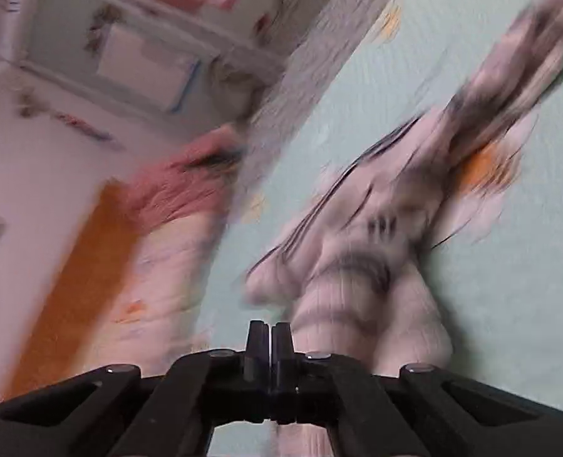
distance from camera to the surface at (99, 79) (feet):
9.0
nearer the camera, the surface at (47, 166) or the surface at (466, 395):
surface at (466, 395)
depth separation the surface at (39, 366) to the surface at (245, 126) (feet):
1.8
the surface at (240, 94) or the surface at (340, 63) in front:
surface at (340, 63)
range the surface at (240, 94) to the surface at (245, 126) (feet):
2.6
